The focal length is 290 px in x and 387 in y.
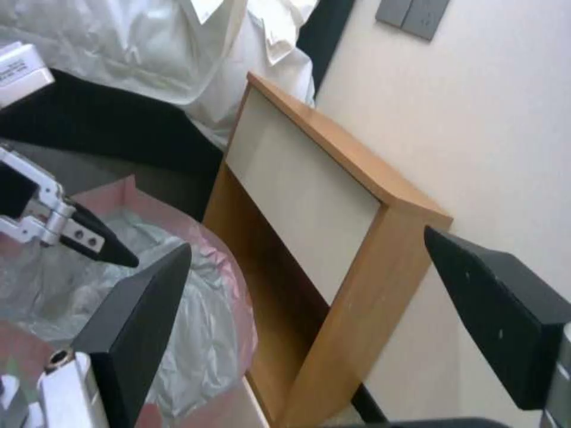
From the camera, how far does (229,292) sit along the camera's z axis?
34.0 cm

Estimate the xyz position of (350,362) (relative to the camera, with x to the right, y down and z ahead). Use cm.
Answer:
(13.9, 23.7, 61.8)

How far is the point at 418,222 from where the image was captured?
506 mm

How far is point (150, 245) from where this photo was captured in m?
0.358

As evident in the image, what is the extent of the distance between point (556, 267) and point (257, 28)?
0.725 metres

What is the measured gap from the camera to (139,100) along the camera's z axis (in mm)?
608

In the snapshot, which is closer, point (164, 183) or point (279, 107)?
point (279, 107)

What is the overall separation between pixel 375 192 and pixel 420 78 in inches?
17.43

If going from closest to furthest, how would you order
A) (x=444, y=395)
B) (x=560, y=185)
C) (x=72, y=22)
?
(x=72, y=22), (x=560, y=185), (x=444, y=395)

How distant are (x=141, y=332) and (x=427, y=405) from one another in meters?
0.757

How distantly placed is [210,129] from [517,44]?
2.229ft

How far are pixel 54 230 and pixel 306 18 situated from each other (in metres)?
0.735

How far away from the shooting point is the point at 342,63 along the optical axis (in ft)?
2.881

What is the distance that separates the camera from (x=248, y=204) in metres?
0.788

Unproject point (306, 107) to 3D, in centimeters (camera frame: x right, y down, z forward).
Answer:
(5.0, -19.8, 70.5)

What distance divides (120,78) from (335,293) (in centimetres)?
46.8

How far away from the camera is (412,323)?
0.701 m

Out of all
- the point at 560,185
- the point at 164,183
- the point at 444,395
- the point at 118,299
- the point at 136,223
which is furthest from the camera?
the point at 164,183

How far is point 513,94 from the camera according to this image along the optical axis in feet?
1.931

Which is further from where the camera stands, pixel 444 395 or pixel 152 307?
pixel 444 395

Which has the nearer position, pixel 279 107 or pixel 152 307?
pixel 152 307

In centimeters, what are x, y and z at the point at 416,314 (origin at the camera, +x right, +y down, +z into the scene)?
(31.8, 18.0, 69.6)

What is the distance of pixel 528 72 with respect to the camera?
0.574 m
